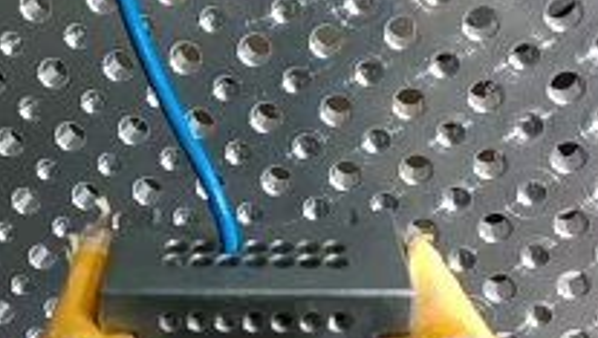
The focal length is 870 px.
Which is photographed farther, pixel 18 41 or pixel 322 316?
pixel 18 41

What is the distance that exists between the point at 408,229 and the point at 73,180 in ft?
0.335

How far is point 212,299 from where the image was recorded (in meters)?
0.111

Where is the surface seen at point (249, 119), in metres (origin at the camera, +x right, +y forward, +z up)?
(-0.014, 0.247, 0.014)

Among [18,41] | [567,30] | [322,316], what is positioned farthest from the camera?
[18,41]

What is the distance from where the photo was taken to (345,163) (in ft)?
0.834

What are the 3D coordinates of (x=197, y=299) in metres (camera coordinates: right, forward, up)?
(-0.013, 0.111, -0.017)

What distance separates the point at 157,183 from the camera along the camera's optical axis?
26.2 centimetres

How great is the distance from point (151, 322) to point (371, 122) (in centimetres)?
14.1

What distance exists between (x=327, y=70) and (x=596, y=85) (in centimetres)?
7.0

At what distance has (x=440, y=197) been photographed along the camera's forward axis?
0.251 m

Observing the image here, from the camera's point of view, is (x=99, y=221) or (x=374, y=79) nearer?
(x=374, y=79)

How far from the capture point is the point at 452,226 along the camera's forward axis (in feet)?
0.835

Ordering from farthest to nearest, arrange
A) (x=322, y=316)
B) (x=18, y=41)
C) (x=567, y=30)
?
(x=18, y=41)
(x=567, y=30)
(x=322, y=316)

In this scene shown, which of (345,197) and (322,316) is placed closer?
(322,316)

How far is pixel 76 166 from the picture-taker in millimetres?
259

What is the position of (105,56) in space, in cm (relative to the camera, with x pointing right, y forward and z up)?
(-5.5, 24.4, 3.2)

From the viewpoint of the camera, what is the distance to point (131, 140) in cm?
25.6

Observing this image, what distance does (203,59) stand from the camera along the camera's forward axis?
241 mm

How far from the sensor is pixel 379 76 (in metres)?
0.239

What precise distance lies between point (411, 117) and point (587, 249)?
63 mm

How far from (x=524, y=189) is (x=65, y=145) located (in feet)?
0.441

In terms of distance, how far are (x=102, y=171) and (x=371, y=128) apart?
0.082m
